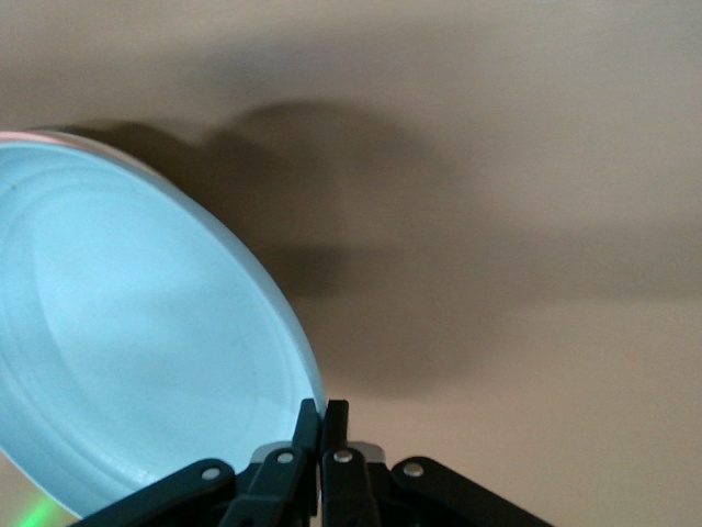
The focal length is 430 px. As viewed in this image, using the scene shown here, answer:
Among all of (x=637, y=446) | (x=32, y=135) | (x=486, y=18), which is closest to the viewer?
(x=32, y=135)

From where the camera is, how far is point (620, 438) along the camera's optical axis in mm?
285

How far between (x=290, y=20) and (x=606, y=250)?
0.655 feet

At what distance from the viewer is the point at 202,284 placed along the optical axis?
0.18 m

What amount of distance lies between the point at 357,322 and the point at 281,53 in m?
0.17

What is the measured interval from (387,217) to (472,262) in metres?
0.06

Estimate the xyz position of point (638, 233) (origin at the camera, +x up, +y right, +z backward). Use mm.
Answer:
(16, 146, -216)

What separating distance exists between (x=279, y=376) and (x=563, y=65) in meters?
0.19

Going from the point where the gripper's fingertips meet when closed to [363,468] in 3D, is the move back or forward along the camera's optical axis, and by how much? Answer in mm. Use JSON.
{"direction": "back", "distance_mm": 53}

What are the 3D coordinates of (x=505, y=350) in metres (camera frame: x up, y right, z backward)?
(-0.055, 0.097, -0.271)

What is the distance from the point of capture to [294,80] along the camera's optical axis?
217 millimetres

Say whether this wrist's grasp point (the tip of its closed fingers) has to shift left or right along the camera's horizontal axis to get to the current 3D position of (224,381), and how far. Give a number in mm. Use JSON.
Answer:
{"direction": "left", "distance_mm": 50}

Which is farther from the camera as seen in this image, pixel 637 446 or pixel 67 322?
pixel 637 446

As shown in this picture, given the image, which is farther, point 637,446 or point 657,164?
point 637,446

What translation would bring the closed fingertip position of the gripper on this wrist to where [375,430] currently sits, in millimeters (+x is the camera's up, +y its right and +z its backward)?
(-71, 28, -171)

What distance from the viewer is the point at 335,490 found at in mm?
97

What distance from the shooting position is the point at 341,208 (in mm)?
246

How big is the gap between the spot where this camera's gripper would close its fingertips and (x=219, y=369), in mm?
62

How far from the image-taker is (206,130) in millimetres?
240

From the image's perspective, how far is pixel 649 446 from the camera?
0.914 feet

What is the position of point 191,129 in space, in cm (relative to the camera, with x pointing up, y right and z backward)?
(7.8, -9.3, -24.2)

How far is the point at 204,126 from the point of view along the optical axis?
24.0 centimetres

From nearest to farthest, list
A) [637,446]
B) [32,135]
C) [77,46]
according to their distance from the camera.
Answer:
[32,135], [77,46], [637,446]

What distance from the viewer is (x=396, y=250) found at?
0.25 m

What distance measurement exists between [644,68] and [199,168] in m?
0.23

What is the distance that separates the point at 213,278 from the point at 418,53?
0.455ft
